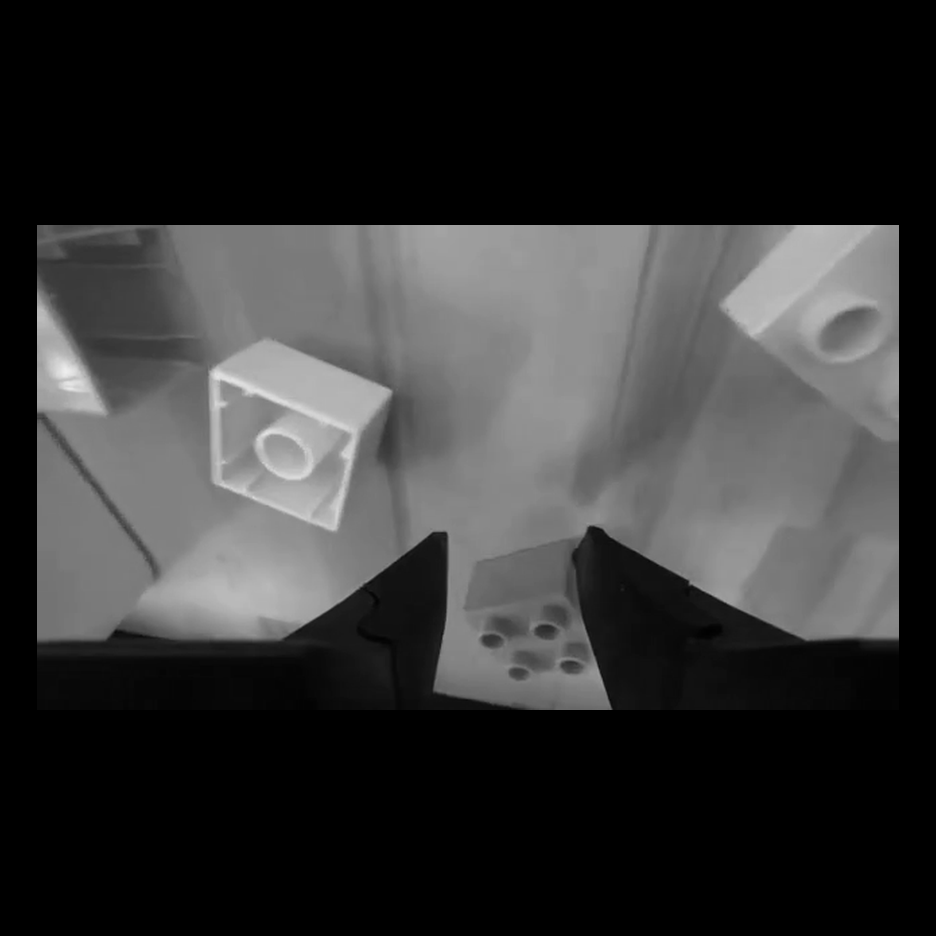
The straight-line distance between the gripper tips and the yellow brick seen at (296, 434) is 57 mm.
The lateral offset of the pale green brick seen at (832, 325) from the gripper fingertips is 42 mm to the right.
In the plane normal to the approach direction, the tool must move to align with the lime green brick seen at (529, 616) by 5 mm to the right and 20 mm down.
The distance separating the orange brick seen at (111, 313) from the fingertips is 99 mm.
